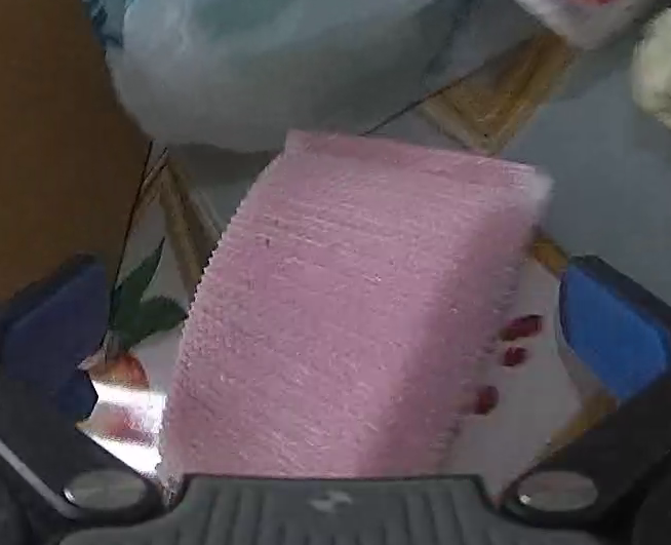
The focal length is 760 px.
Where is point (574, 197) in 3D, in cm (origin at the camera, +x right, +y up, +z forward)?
(5.9, 1.7, 18.3)

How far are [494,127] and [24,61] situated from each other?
18.6 centimetres

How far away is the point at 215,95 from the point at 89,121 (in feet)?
0.330

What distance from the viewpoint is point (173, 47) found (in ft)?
0.710

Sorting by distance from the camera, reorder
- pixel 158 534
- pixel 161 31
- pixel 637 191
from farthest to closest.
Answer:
pixel 161 31, pixel 637 191, pixel 158 534

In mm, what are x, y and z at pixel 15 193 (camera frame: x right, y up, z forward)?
(-122, 26, 277)

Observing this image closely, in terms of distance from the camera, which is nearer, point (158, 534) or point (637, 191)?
point (158, 534)

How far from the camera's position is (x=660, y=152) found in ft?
0.559

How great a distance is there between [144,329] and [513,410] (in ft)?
0.483

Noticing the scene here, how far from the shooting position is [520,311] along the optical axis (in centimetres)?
18.4

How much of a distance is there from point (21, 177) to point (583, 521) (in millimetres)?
265

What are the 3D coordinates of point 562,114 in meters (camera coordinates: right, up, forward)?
(0.059, 0.040, 0.192)

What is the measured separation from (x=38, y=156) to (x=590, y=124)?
0.206 metres

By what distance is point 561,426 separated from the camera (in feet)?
0.551

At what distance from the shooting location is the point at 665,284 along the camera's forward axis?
6.32 inches

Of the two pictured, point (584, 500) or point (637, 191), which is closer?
point (584, 500)

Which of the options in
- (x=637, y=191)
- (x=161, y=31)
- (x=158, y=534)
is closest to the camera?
(x=158, y=534)

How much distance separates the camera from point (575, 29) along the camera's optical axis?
16.7cm

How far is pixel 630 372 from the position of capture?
0.102 m

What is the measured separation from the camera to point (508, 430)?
0.579 ft

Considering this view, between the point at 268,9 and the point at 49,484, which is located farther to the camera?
the point at 268,9

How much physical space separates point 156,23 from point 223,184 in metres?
0.075

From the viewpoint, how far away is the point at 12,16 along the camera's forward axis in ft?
0.898
